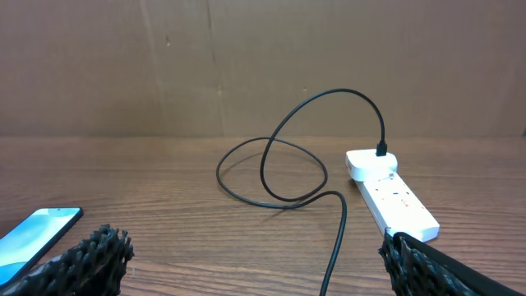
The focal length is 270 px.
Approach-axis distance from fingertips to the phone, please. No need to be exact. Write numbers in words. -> Twenty centimetres
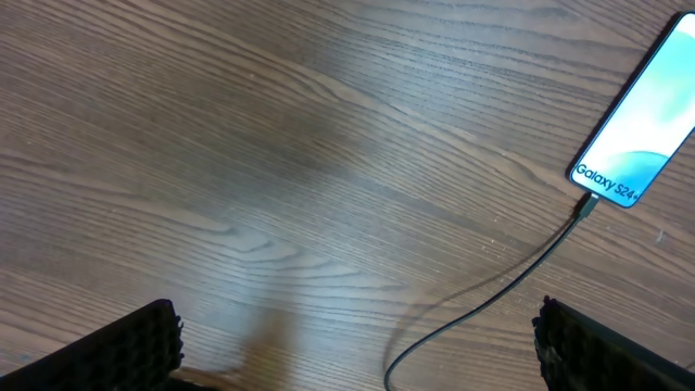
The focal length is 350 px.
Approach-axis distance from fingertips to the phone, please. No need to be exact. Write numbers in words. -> Twenty-three centimetres
